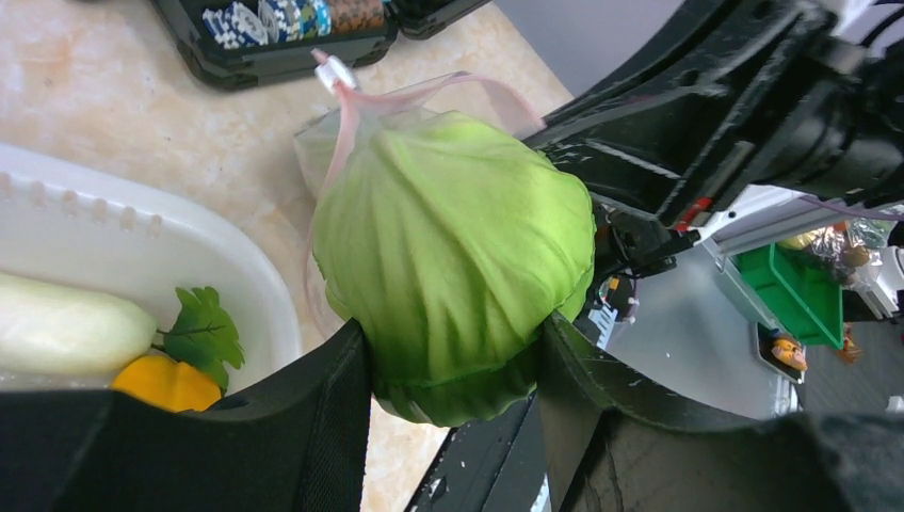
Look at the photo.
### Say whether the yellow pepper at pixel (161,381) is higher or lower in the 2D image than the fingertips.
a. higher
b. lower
b. lower

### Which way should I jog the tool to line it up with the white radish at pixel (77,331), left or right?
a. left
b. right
a. left

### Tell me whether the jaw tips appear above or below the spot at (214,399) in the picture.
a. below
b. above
b. above

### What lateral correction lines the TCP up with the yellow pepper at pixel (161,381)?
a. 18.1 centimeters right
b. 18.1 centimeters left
b. 18.1 centimeters left

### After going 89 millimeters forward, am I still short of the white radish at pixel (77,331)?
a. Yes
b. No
b. No

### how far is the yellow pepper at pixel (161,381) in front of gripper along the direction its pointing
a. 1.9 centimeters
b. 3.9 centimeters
b. 3.9 centimeters

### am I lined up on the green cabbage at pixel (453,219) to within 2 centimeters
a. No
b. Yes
a. No

